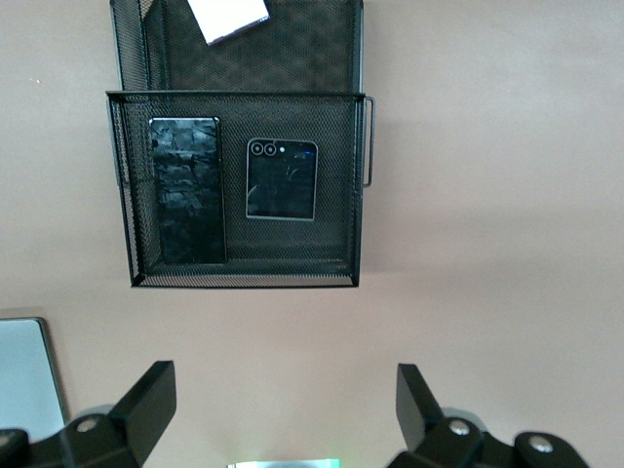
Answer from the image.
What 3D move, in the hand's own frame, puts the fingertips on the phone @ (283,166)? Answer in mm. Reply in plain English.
Relative to the gripper's fingertips, the phone @ (283,166) is positioned 19 mm left, 104 mm up and 234 mm forward.
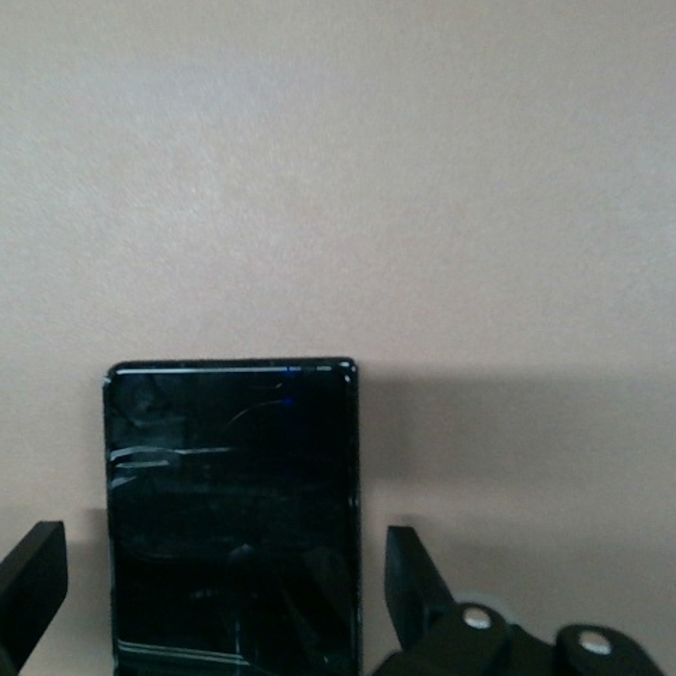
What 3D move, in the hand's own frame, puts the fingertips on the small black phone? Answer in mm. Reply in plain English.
Relative to the gripper's fingertips, the small black phone is positioned 2 mm right, 24 mm up and 17 mm back.
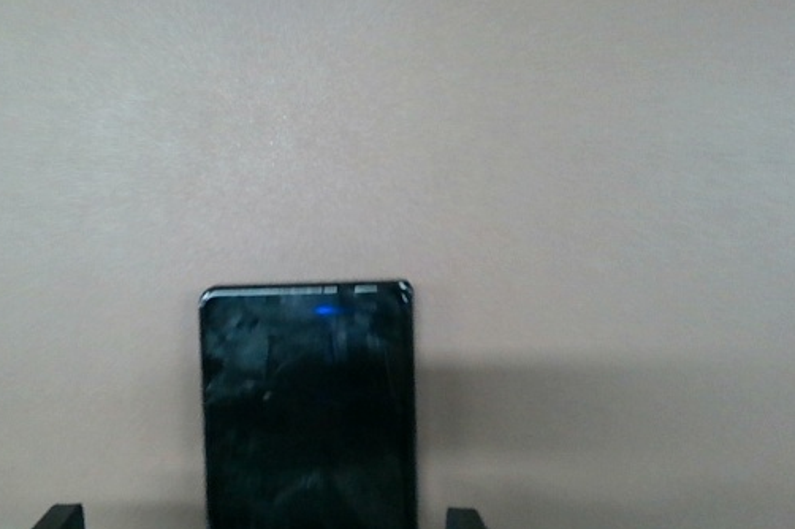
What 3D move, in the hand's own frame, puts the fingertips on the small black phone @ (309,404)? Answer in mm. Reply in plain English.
Relative to the gripper's fingertips, the small black phone is positioned 11 mm right, 22 mm up and 37 mm forward.
